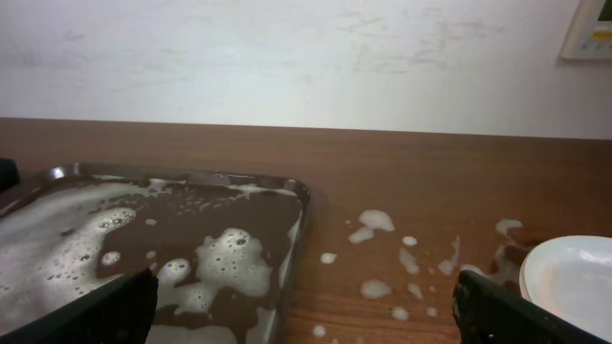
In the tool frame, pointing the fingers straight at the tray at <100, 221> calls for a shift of 25 cm left and 14 cm down.
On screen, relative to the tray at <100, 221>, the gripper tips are lower.
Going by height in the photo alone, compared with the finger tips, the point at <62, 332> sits lower.
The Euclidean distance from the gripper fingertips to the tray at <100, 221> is 37 cm.
